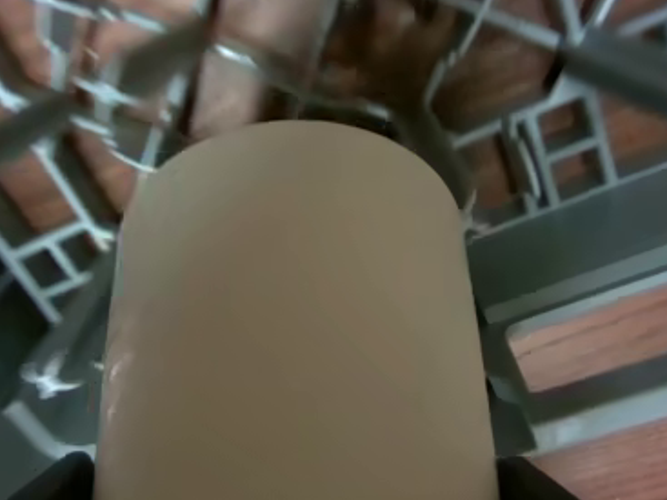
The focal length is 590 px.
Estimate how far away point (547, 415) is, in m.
0.138
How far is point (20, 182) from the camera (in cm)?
21.3
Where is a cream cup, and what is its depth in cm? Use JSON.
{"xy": [289, 366], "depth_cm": 7.8}
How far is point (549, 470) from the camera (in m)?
0.282
